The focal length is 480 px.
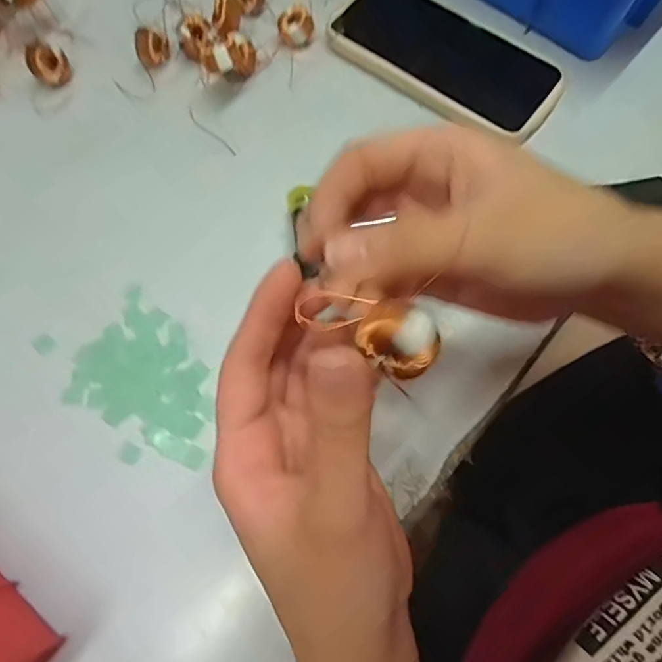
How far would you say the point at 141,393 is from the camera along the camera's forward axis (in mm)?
271

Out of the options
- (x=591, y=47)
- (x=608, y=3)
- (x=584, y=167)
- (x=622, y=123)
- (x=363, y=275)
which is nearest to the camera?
(x=363, y=275)

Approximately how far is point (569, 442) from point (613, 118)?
47.0cm

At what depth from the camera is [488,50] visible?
353 millimetres

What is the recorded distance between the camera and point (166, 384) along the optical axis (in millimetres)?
273

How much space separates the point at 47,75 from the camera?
0.336 m

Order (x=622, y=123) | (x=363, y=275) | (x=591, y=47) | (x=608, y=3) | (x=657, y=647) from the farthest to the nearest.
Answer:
(x=622, y=123) → (x=591, y=47) → (x=608, y=3) → (x=657, y=647) → (x=363, y=275)

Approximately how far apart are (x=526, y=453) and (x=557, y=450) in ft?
0.080

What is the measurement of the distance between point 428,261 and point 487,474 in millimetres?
293

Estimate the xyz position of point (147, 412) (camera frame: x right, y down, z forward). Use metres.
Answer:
(-0.099, 0.045, 0.267)

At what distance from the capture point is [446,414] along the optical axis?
271 millimetres

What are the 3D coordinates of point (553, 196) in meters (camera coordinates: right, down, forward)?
(0.080, -0.048, 0.169)

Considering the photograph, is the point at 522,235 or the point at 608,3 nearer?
the point at 522,235

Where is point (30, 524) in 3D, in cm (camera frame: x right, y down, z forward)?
(-14.9, 9.7, 24.6)

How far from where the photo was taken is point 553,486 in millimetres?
383

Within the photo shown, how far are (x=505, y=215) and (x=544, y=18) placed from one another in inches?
11.09

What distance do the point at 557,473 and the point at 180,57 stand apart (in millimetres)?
426

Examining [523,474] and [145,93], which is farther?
[523,474]

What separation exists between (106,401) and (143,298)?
0.205ft

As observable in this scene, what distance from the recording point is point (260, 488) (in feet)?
0.534

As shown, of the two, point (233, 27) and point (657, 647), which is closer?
point (657, 647)

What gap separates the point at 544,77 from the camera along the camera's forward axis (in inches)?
13.36

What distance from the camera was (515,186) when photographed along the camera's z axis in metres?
0.166
